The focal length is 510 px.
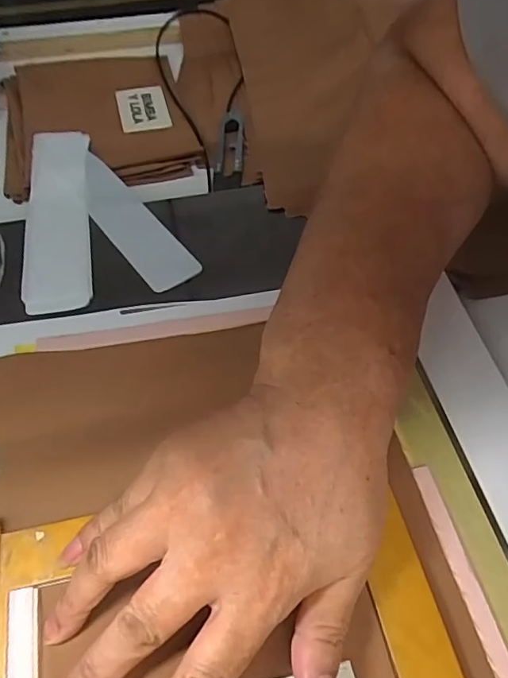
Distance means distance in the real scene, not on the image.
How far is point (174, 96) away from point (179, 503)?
38.9 cm

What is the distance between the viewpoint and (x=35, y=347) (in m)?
0.288

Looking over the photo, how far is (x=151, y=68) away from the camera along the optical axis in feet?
1.593

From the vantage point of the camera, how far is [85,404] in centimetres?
26.5

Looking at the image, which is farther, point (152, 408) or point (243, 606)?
point (152, 408)

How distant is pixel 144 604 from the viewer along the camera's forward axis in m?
0.184

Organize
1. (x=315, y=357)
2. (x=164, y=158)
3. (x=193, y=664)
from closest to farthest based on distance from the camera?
(x=193, y=664) < (x=315, y=357) < (x=164, y=158)

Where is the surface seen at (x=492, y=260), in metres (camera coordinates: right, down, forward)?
(0.165, -0.054, 0.354)

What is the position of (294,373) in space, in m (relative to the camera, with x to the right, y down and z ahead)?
(0.017, 0.015, 0.209)

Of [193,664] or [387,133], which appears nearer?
[193,664]

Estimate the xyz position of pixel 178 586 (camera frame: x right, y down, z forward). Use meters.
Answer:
(-0.028, 0.091, 0.183)

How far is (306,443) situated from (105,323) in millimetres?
159

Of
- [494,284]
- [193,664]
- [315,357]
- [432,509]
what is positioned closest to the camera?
[193,664]

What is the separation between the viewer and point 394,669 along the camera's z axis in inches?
7.82

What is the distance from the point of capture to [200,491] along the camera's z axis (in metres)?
0.184

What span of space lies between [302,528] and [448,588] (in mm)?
82

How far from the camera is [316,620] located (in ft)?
0.620

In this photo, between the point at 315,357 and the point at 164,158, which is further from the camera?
the point at 164,158

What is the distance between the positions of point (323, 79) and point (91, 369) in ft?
1.091

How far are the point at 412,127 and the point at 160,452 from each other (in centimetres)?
19.5

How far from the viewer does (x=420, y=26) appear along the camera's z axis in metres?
0.268

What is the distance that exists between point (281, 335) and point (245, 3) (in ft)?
1.371

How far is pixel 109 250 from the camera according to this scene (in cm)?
34.0
